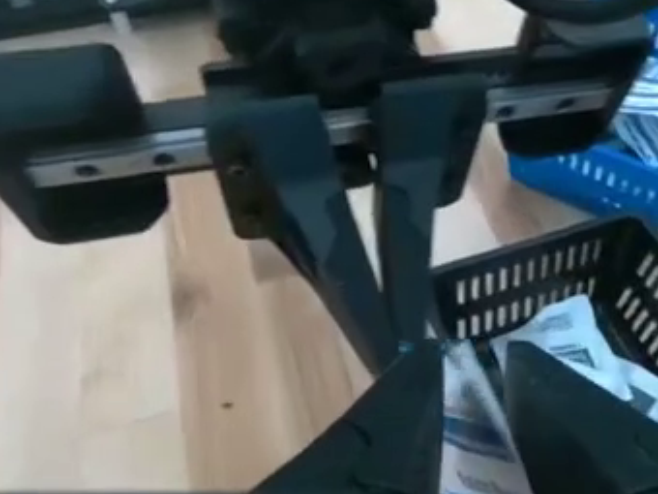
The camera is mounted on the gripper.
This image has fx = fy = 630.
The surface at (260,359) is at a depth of 0.304 meters.
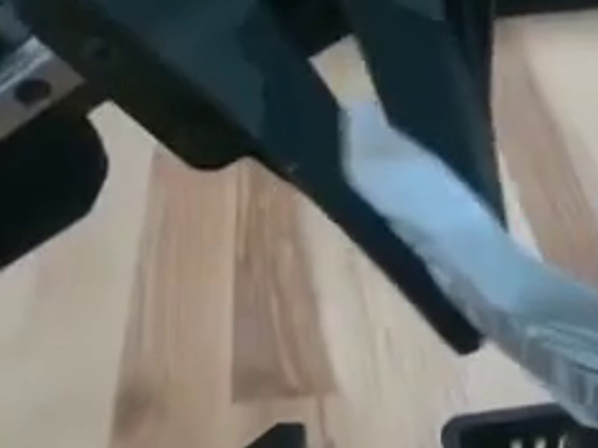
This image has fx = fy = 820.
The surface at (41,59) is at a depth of 0.145 meters.
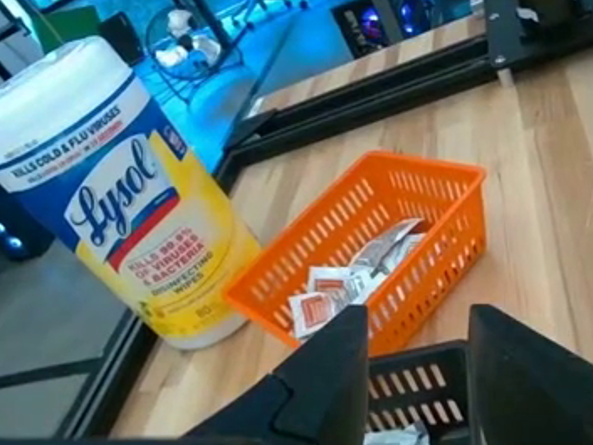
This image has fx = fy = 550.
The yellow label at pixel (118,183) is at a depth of 0.357 meters.
